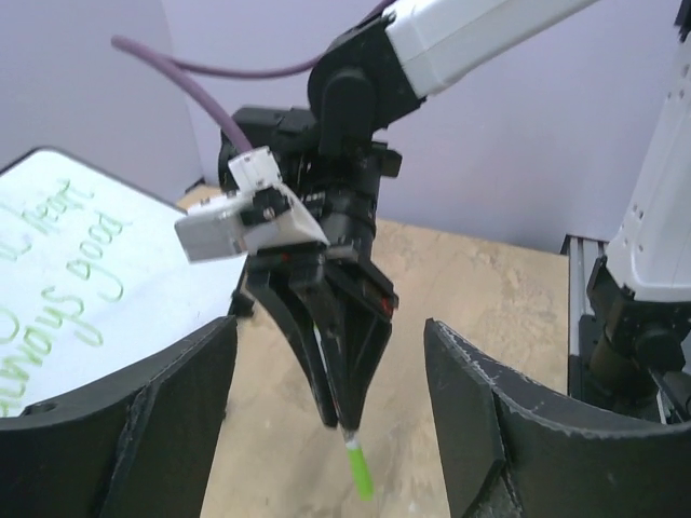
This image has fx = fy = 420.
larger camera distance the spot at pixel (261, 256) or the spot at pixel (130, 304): spot at pixel (130, 304)
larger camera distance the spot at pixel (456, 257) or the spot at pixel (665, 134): spot at pixel (456, 257)
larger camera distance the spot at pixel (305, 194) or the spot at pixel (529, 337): spot at pixel (529, 337)
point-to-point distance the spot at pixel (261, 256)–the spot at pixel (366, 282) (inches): 2.8
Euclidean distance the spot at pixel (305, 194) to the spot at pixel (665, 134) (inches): 10.4
